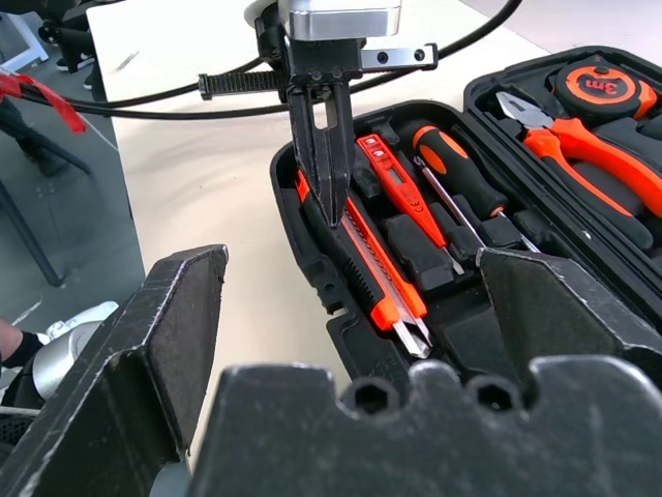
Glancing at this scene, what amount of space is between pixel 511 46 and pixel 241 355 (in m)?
0.364

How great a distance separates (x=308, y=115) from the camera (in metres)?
0.208

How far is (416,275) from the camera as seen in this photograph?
22.0cm

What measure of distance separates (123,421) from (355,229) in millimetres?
192

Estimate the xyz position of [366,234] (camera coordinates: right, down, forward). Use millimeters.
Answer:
(23, -7, 238)

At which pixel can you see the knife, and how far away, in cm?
[385,283], 21.6 cm

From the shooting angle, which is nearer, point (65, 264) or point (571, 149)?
point (571, 149)

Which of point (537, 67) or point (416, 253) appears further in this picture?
point (537, 67)

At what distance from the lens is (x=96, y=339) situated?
0.197 ft

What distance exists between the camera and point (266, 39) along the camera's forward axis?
0.671ft

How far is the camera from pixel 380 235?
0.240 m

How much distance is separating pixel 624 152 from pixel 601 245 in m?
0.075

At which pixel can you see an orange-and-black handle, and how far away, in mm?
(455,171), 259 mm

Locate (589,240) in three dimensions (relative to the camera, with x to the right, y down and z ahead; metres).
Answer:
(0.135, -0.003, 0.212)

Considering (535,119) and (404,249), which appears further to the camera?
(535,119)

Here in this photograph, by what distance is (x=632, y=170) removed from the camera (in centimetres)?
23.9

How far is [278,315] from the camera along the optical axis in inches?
9.47

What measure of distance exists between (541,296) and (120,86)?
45.4 centimetres

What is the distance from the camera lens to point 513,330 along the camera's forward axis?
88 mm
